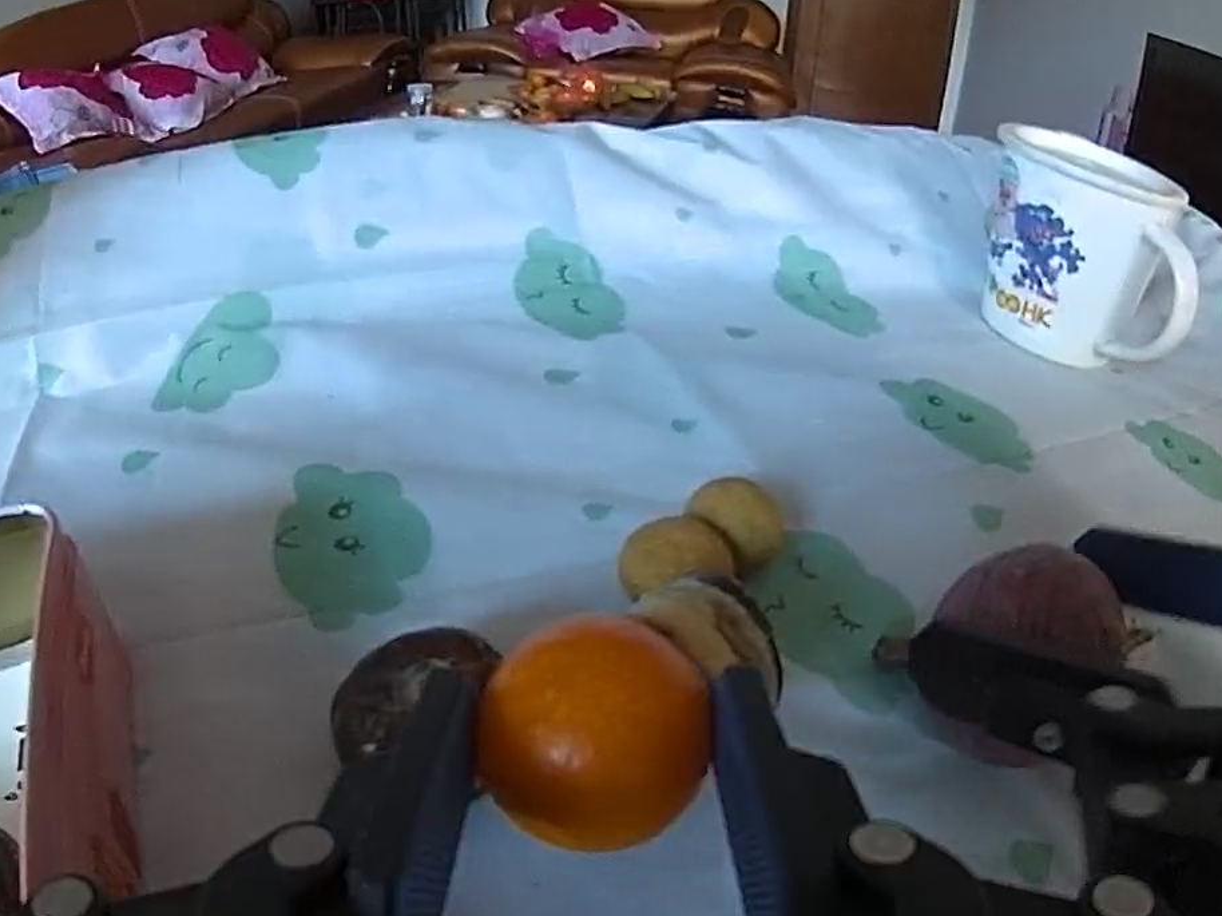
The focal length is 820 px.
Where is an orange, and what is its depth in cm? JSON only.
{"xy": [598, 718], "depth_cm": 10.8}
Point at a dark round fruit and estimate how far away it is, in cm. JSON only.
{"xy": [383, 689], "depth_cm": 15.5}
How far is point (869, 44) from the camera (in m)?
3.606
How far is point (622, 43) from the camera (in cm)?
303.6
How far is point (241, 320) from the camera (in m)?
0.301
